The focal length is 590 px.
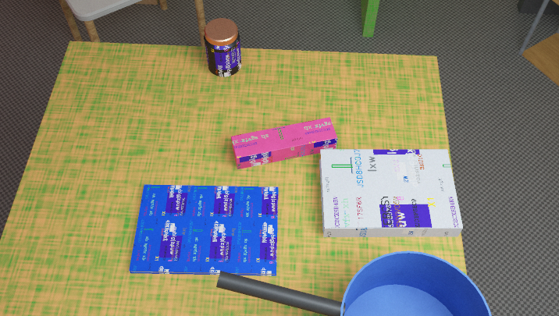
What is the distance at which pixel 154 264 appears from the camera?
3.028ft

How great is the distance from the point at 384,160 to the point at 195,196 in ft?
1.075

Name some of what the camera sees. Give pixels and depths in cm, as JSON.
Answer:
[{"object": "jar", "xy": [222, 47], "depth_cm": 107.8}, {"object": "box", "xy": [283, 143], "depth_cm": 101.7}, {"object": "book", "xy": [388, 193], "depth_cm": 96.8}]

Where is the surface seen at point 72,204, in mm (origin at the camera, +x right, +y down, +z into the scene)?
(-350, 78, 992)

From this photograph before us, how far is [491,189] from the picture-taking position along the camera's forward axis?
1994 mm

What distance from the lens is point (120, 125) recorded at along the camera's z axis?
3.554 ft

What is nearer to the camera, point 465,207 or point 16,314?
point 16,314

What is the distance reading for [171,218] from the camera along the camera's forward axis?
968mm

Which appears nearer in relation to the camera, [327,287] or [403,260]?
[403,260]

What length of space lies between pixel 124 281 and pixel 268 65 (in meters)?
0.501

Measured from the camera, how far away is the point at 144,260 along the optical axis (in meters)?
0.927

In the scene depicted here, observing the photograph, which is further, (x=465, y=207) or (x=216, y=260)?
(x=465, y=207)

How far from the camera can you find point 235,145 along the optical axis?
1013 millimetres

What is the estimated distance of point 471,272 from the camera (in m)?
1.830

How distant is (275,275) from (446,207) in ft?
0.980

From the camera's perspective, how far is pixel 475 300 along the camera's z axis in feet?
2.645

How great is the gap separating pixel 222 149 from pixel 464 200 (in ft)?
3.870

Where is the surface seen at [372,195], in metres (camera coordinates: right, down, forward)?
(0.154, 0.062, 0.966)
